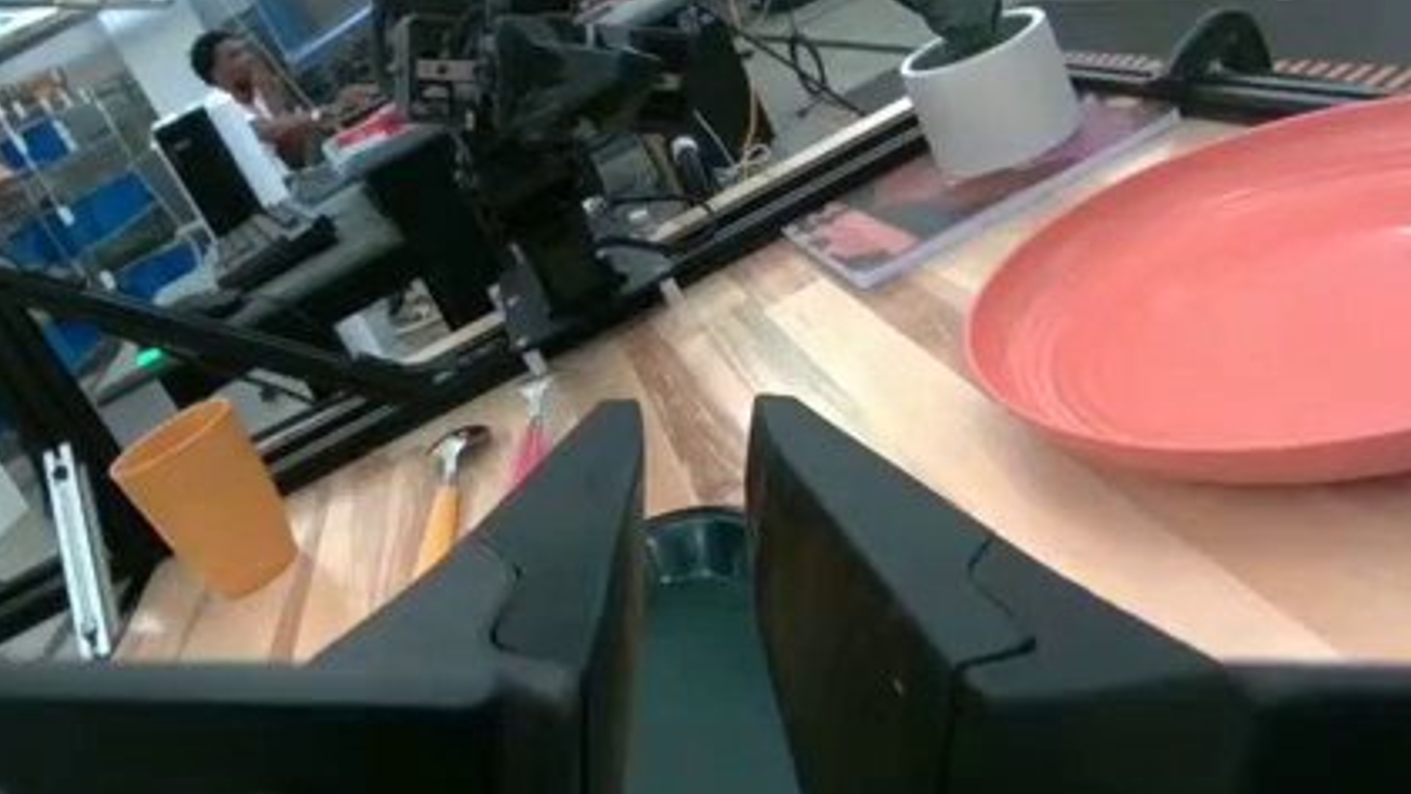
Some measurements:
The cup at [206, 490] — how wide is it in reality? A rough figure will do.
0.07 meters
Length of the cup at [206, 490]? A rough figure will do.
0.11 meters
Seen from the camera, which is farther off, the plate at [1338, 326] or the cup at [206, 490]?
The cup
